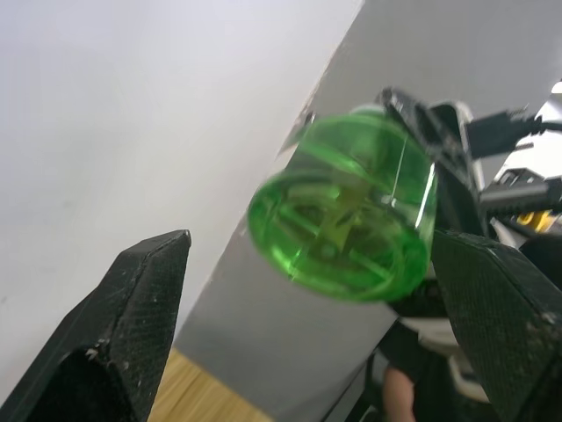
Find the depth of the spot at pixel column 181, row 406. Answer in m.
Around 0.463 meters.
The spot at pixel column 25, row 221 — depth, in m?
Somewhere near 0.214 meters.
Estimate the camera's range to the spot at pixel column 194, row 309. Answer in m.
0.766 meters or so.
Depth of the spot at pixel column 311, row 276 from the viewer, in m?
Looks like 0.113 meters.
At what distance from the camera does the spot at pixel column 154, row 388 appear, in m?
About 0.075 meters from the camera.
